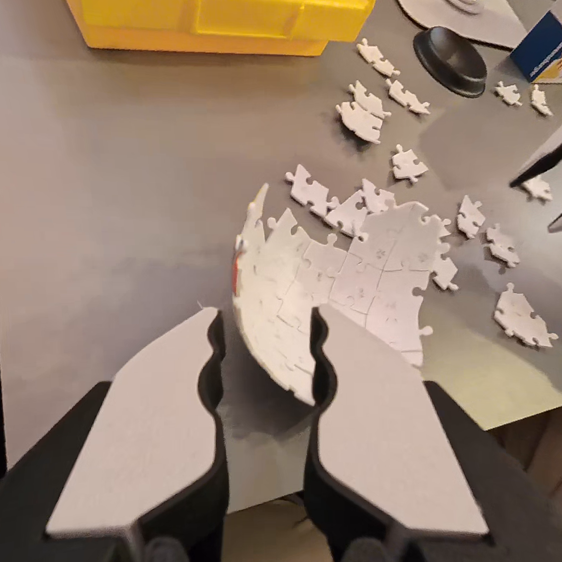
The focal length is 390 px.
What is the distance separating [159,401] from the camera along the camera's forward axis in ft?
0.270

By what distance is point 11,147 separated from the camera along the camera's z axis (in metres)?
0.210

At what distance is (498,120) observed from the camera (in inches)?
17.18

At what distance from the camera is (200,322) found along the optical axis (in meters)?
0.113

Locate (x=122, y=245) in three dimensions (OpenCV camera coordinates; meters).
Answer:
(-0.083, -0.016, 0.205)

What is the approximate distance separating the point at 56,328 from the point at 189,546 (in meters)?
0.139

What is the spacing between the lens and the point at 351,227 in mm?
272

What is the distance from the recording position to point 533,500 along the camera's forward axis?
0.062 meters

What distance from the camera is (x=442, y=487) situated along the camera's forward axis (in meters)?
0.064

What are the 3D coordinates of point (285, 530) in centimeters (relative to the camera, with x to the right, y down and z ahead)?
(0.2, 12.4, 17.3)

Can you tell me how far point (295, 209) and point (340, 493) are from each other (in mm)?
217

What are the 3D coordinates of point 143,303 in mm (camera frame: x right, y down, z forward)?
(-70, 13, 193)

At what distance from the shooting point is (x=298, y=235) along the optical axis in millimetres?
212

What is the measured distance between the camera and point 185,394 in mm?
85

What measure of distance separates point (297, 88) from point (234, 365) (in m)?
0.236

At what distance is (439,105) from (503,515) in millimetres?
413

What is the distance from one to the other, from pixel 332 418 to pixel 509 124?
467 mm
